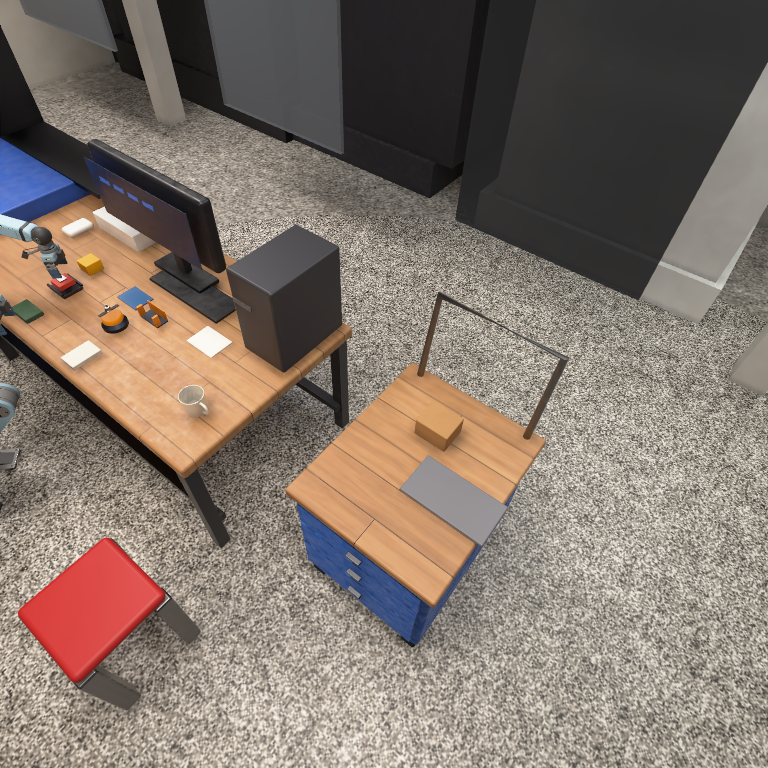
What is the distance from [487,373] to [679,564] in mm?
1411

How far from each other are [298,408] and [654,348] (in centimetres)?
232.9

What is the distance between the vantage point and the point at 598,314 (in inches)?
141.73

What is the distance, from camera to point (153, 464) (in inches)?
97.87

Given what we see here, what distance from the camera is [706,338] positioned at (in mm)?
3485

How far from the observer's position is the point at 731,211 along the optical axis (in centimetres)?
308.2

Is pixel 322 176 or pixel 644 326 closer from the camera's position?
pixel 644 326

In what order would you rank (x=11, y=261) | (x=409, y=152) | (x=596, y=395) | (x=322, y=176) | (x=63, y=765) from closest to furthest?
(x=63, y=765) → (x=11, y=261) → (x=596, y=395) → (x=409, y=152) → (x=322, y=176)

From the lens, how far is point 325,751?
77.81 inches

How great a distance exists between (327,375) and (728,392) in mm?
2455

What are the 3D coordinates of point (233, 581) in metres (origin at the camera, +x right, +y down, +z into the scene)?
(-0.684, 0.897, 2.366)

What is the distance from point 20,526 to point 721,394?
12.830 ft

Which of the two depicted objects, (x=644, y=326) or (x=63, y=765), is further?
(x=644, y=326)

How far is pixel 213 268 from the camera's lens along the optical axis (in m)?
2.24

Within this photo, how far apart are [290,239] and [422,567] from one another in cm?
131.1

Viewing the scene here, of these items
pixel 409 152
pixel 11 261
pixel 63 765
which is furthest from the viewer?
pixel 409 152

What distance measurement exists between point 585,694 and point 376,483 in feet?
4.19

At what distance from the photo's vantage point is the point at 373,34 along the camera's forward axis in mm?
3919

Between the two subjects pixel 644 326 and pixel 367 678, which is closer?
pixel 367 678

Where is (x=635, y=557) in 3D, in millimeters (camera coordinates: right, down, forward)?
(1209, 834, 2503)

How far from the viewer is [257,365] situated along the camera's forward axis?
2192 millimetres

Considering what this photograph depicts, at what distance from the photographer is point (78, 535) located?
8.129ft

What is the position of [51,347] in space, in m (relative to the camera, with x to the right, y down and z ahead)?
(-1.415, -0.155, 2.217)
